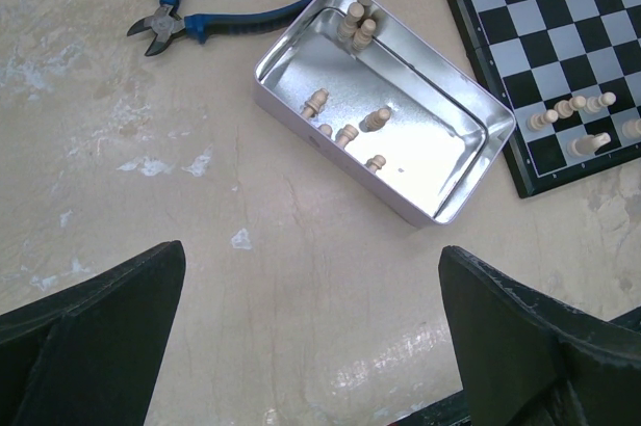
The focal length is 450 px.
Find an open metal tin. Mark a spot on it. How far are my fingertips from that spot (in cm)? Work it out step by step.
Where the fingertips would meet: pixel (311, 253), depth ≈ 14.8 cm
Open metal tin: pixel (429, 150), depth ≈ 39.9 cm
Forward = object depth − fingertip depth = 39.9 − 14.8 = 25.1 cm
Right of the fingertips ≈ 9.2 cm
Down from the fingertips ≈ -5.0 cm
Distance = √(forward² + right² + down²) = √(25.1² + 9.2² + (-5.0)²) = 27.2 cm
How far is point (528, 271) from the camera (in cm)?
40.3
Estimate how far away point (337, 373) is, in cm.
36.1
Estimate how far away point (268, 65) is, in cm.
37.5
